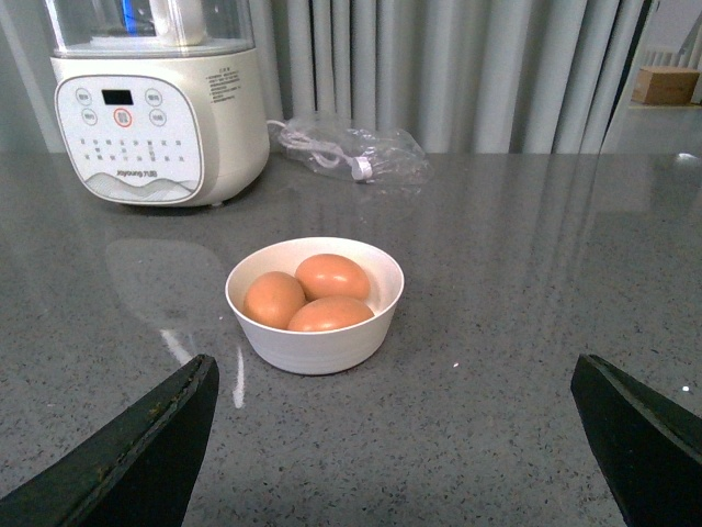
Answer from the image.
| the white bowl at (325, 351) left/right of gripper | left |
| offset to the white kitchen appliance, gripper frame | left 19.5 centimeters; up 0.2 centimeters; forward 36.8 centimeters |
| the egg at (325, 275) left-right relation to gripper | left |
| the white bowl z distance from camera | 25.6 centimeters |
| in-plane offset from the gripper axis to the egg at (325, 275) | left 2.8 centimeters; down 9.0 centimeters |
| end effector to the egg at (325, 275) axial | 19.2 centimeters |
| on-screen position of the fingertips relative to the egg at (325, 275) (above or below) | below |
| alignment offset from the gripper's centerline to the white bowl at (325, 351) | left 2.4 centimeters; down 10.1 centimeters |
